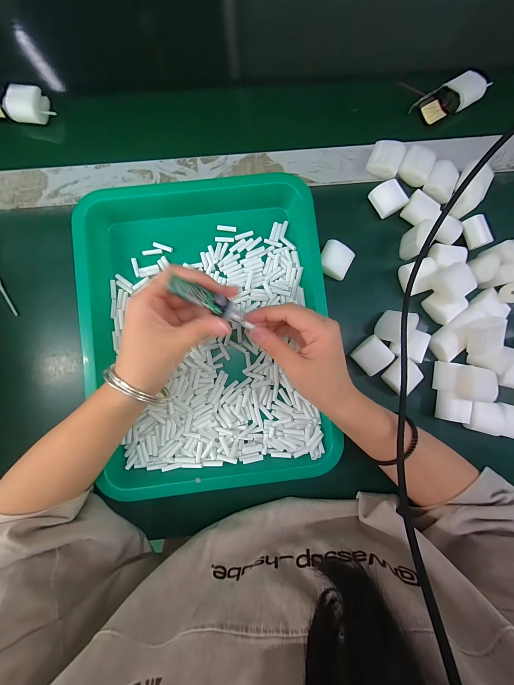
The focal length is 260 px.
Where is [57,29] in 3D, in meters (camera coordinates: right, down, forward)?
(-0.528, -0.832, 0.685)

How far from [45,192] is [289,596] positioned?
48.2 cm

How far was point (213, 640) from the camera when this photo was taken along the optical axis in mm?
175

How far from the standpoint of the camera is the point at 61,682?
6.16 inches

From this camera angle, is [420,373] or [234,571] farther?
[420,373]

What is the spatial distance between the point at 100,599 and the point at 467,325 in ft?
1.475

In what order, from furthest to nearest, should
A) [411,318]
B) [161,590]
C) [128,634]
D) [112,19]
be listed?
[112,19] > [411,318] > [161,590] > [128,634]

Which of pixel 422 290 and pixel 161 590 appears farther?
pixel 422 290

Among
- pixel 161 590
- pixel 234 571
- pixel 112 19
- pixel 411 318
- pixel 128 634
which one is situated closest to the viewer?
pixel 128 634

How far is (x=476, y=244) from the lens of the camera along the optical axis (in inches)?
11.53

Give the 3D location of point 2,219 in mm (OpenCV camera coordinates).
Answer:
(-298, -145, 303)

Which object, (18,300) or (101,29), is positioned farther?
(101,29)

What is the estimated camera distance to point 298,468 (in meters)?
0.279

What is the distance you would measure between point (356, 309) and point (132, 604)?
35.0 centimetres

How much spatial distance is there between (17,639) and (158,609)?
0.088 meters

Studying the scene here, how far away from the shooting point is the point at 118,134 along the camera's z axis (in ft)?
1.314

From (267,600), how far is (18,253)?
1.415 feet

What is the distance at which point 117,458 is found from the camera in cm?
28.1

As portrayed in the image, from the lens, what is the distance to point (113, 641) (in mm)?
176

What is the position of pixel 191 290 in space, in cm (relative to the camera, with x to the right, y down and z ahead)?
(-4.7, -3.7, 18.5)

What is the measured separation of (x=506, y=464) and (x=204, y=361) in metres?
0.379

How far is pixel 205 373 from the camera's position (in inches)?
11.46

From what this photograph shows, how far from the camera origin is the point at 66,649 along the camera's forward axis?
0.188 meters
